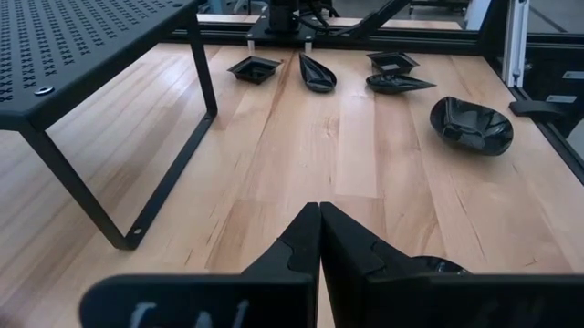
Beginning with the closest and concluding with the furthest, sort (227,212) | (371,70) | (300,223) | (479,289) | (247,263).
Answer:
(479,289)
(300,223)
(247,263)
(227,212)
(371,70)

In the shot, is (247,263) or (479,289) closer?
(479,289)

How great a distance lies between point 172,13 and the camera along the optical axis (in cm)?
27.0

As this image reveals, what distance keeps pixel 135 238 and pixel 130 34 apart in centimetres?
16.8

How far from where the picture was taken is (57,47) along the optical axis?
0.697ft

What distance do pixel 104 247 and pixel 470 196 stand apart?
0.34 m

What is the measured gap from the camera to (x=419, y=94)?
1.396ft

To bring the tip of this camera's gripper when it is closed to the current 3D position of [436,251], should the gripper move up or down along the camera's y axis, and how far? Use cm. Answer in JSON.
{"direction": "down", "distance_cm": 5.1}

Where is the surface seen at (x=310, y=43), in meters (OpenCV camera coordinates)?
(0.030, -0.223, 0.531)

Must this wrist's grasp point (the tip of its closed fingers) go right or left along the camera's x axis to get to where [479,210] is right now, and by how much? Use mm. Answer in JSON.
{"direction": "right", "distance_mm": 161}

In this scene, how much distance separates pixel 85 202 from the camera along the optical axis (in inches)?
7.77

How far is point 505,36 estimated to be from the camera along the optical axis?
463mm

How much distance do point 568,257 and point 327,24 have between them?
0.51 metres

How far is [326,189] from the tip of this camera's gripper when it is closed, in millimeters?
185

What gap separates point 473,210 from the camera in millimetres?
271

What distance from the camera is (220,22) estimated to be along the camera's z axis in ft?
2.03

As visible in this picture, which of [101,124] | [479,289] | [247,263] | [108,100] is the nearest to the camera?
[479,289]

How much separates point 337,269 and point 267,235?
0.595 ft

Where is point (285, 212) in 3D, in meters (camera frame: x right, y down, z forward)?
(-0.008, 0.042, 0.272)

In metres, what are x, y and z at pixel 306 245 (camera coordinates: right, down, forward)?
(0.003, 0.019, 0.071)

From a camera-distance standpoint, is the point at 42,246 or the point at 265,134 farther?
the point at 265,134

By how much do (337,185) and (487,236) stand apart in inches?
5.40

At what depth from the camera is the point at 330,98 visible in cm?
42.0

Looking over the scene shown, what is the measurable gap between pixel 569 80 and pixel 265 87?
0.54 meters

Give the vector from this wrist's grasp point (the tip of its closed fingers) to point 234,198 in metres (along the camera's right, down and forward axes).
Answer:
(-0.068, 0.011, 0.177)

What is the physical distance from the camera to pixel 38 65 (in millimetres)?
191

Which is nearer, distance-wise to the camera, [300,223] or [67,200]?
[300,223]
